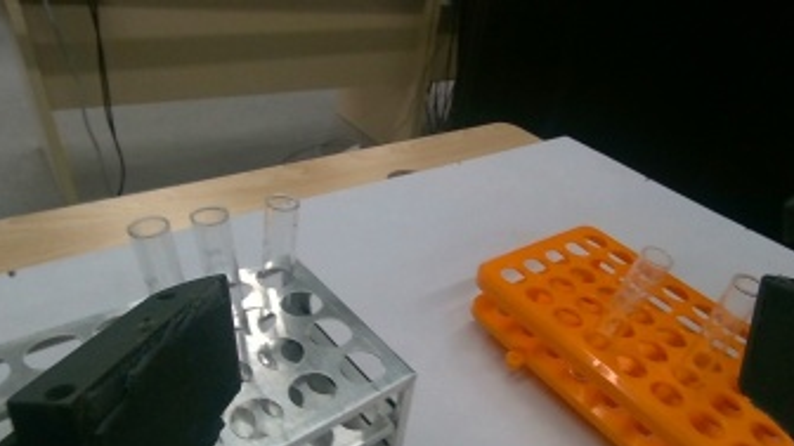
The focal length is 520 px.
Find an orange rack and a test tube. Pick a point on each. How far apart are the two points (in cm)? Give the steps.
Orange rack: at (641, 381), depth: about 26.8 cm
Test tube: at (280, 206), depth: about 22.9 cm
Gap in the image plane: about 19.7 cm
Depth gap = 26.8 - 22.9 = 3.9 cm
Distance = sqrt(gap in the image plane^2 + depth gap^2) = sqrt(19.7^2 + 3.9^2) = 20.1 cm
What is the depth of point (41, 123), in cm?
131.3
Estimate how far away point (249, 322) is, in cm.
22.2
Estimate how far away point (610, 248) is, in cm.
37.2
